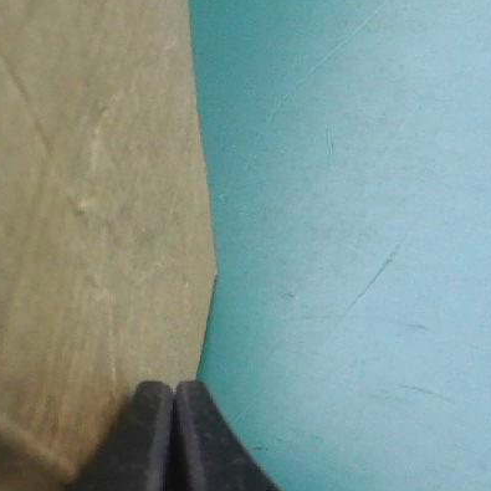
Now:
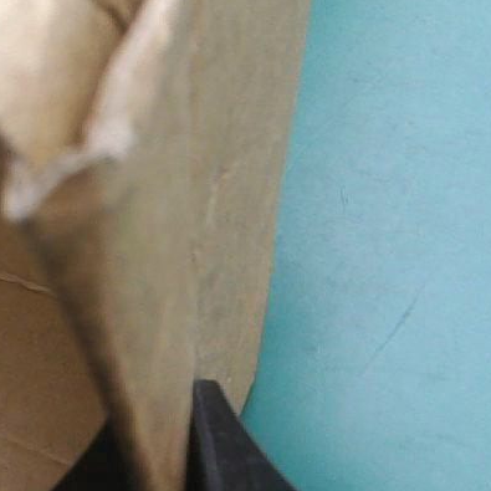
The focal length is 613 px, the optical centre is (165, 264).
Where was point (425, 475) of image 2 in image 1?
[400, 423]
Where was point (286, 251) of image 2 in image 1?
[267, 196]
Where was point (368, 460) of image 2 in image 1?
[342, 408]
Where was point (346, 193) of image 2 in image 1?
[331, 137]
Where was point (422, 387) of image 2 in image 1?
[400, 335]
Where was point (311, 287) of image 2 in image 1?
[291, 233]
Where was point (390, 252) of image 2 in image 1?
[375, 198]
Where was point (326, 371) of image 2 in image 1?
[303, 318]
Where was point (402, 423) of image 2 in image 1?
[378, 371]
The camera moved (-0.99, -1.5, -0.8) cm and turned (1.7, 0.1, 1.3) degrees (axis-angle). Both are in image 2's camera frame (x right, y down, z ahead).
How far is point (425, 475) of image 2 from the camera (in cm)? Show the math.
Match in image 1: (400, 423)
Lens distortion: small
Corrected for the turn = (400, 423) rotated by (-1.7, -0.1, -1.3) degrees = (404, 437)
Disparity in y = 437 - 475 = -38 px
Pixels from centre = 437 - 264 = 173 px
Depth = (focal length × move down - pixels from centre × move ahead) / disparity = (613 × (-1.5) - 173 × (-0.8)) / (-38) = (-919.5 - (-138.4)) / (-38) = -781.1 / (-38) = 20.6 cm
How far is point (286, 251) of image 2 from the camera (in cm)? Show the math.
Match in image 1: (267, 196)
Lens distortion: small
Corrected for the turn = (267, 196) rotated by (-1.7, -0.1, -1.3) degrees = (264, 212)
Disparity in y = 212 - 251 = -39 px
Pixels from centre = 212 - 264 = -52 px
Depth = (focal length × move down - pixels from centre × move ahead) / disparity = (613 × (-1.5) - (-52) × (-0.8)) / (-39) = (-919.5 - 41.6) / (-39) = -961.1 / (-39) = 24.6 cm
